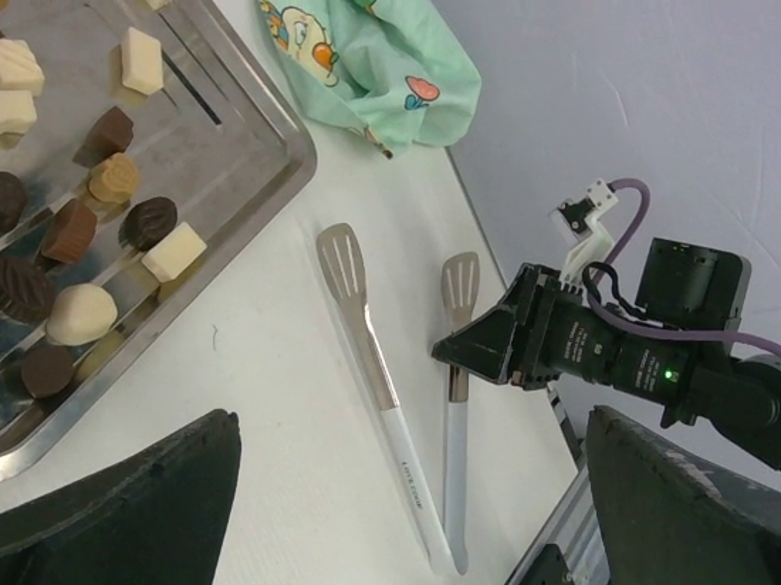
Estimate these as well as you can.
Q1. To bring the green printed cloth located at (x=377, y=64) to the steel tray located at (x=222, y=152), should the robot move it toward the left or the right side of the image?
A1. Left.

Q2. relative to the steel tray located at (x=222, y=152), is the green printed cloth located at (x=377, y=64) down or up in the photo
A2. Up.

